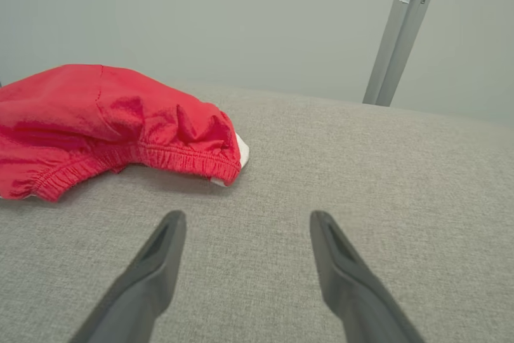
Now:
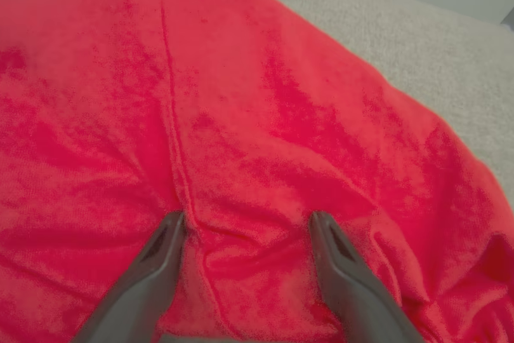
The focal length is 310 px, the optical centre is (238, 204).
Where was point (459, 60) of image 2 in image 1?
[258, 105]
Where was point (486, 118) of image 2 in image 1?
[263, 121]
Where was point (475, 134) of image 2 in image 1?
[254, 126]
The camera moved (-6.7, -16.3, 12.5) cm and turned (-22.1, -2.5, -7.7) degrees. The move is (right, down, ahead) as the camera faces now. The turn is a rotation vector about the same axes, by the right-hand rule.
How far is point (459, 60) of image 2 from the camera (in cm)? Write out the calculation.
Same point in image 1: (258, 105)
Lens distortion: too large to triangulate
Depth by eye ≈ 17.9 cm
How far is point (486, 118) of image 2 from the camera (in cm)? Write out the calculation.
Same point in image 1: (263, 121)
Lens distortion: too large to triangulate
Depth by eye ≈ 15.6 cm
